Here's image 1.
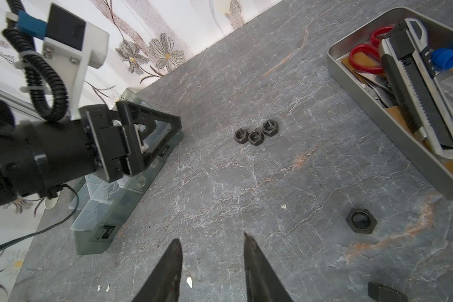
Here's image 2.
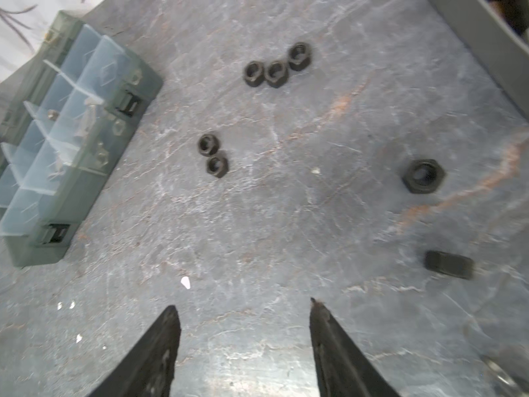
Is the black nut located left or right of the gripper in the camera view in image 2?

right

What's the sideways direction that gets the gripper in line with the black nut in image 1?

right

